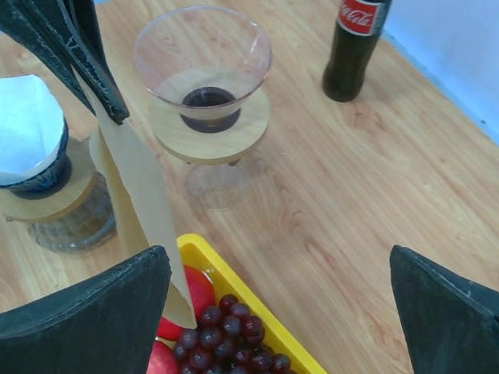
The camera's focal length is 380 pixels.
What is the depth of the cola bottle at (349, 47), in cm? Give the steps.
Physical size ≈ 5.5 cm
Endpoints: (332, 43), (372, 53)
Size in the image = √((372 − 332)² + (53 − 43)²) = 41 px
Depth = focal length × physical size ÷ size in the image = 380 × 5.5 ÷ 41 = 51.0 cm
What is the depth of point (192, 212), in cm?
48.8
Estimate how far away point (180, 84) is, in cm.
37.4
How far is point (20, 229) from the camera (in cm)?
45.8
